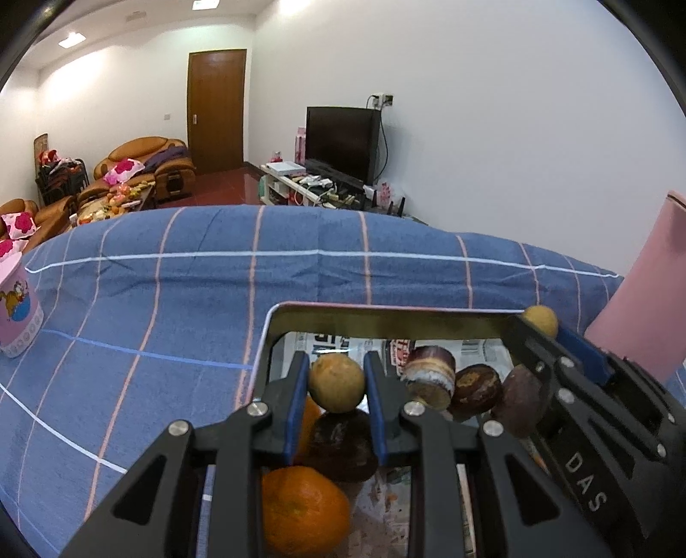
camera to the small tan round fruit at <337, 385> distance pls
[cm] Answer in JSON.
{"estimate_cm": 10.1}
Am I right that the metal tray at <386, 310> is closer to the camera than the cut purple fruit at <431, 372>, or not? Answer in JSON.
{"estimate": false}
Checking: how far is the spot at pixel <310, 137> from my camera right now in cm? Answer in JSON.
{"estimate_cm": 169.9}
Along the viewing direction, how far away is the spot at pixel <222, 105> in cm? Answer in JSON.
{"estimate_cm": 295.8}
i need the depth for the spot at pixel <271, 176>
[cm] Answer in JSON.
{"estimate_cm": 200.9}
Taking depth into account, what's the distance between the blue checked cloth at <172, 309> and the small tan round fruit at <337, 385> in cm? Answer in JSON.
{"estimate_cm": 16.3}
